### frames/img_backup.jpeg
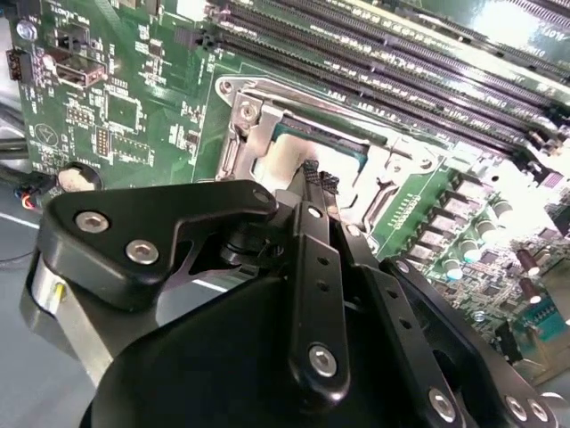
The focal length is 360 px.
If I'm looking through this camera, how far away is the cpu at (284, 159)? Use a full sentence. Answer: The depth of the cpu at (284, 159) is 16.1 centimeters.
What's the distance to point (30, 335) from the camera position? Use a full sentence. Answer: Point (30, 335) has a depth from the camera of 16.7 centimeters.
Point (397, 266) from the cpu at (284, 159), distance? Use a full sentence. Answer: The direct distance between point (397, 266) and the cpu at (284, 159) works out to 7.1 centimeters.
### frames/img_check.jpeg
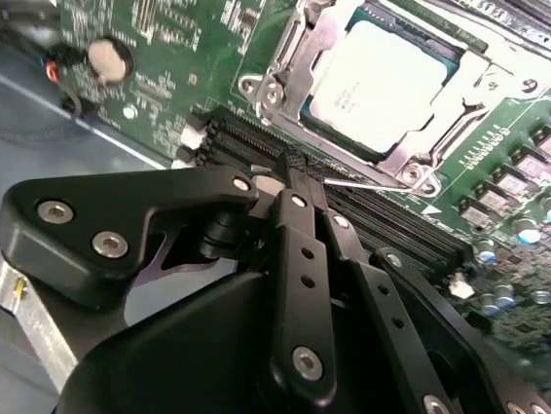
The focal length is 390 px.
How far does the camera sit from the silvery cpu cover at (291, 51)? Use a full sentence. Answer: The depth at the silvery cpu cover at (291, 51) is 15.2 centimeters.
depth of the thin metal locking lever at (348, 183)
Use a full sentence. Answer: The camera sees the thin metal locking lever at (348, 183) at a depth of 18.5 centimeters.
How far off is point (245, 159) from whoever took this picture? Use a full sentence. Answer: From where the picture was taken, point (245, 159) is about 19.3 centimeters away.
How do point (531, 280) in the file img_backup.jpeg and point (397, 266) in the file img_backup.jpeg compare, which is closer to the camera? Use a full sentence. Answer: Of point (531, 280) in the file img_backup.jpeg and point (397, 266) in the file img_backup.jpeg, nearest the camera position is point (397, 266) in the file img_backup.jpeg.
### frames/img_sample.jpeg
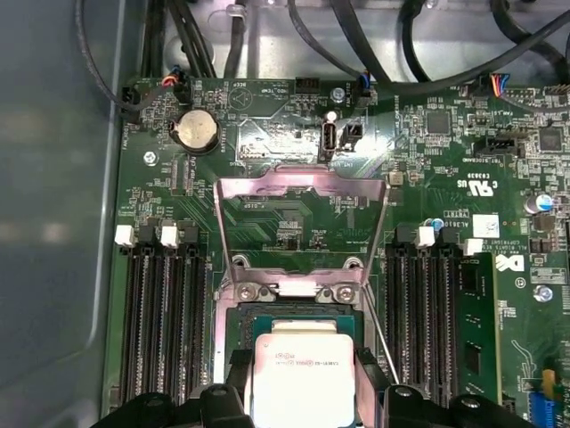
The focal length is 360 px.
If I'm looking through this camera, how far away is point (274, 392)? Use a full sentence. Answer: The estimated depth of point (274, 392) from the camera is 15.0 centimeters.
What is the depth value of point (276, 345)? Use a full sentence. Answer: From the viewpoint of this photo, point (276, 345) is 15.3 centimeters away.
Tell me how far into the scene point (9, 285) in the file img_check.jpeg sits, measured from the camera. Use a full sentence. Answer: The camera is separated from point (9, 285) in the file img_check.jpeg by 7.1 centimeters.
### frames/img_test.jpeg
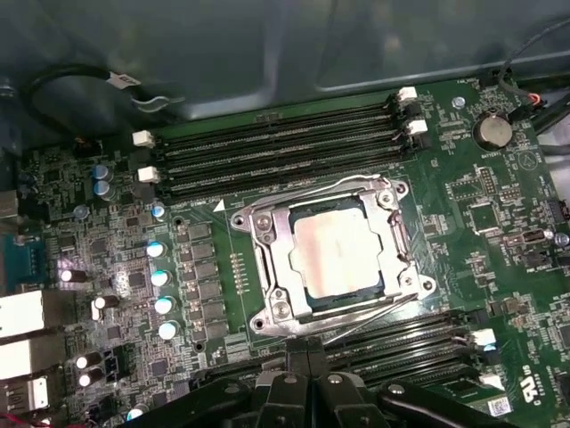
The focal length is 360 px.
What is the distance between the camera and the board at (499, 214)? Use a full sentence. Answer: Seen from the camera, the board at (499, 214) lies at a depth of 20.6 centimeters.
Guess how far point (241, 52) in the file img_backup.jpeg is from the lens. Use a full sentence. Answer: The range from the camera to point (241, 52) in the file img_backup.jpeg is 13.9 centimeters.
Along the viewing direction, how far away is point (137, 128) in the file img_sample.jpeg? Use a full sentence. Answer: The estimated depth of point (137, 128) in the file img_sample.jpeg from the camera is 18.1 centimeters.
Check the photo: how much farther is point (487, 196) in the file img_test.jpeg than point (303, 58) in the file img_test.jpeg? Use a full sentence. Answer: Depth-wise, point (487, 196) in the file img_test.jpeg exceeds point (303, 58) in the file img_test.jpeg by 3.5 centimeters.
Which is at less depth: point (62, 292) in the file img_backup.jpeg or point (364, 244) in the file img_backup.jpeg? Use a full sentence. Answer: Out of point (62, 292) in the file img_backup.jpeg and point (364, 244) in the file img_backup.jpeg, closest to the camera is point (62, 292) in the file img_backup.jpeg.
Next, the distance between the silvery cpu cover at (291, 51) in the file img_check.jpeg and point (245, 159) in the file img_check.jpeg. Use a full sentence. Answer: Going straight from the silvery cpu cover at (291, 51) in the file img_check.jpeg to point (245, 159) in the file img_check.jpeg covers 6.0 centimeters.
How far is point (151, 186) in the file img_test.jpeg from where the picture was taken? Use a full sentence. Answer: In camera coordinates, point (151, 186) in the file img_test.jpeg has a depth of 17.6 centimeters.
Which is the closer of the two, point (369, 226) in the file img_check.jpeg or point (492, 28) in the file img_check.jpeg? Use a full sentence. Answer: Comparing point (369, 226) in the file img_check.jpeg and point (492, 28) in the file img_check.jpeg, the smaller distance from the camera belongs to point (492, 28) in the file img_check.jpeg.
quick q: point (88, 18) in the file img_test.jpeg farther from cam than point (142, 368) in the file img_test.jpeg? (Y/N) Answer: N
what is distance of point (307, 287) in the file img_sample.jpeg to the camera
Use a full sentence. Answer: Point (307, 287) in the file img_sample.jpeg appears at a camera distance of 16.4 centimeters.
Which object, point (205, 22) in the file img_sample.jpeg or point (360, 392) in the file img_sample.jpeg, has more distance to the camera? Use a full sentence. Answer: Seen from the camera, of point (205, 22) in the file img_sample.jpeg and point (360, 392) in the file img_sample.jpeg the further one is point (205, 22) in the file img_sample.jpeg.
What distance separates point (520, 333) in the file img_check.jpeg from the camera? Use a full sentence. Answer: From where the picture was taken, point (520, 333) in the file img_check.jpeg is about 21.6 centimeters away.
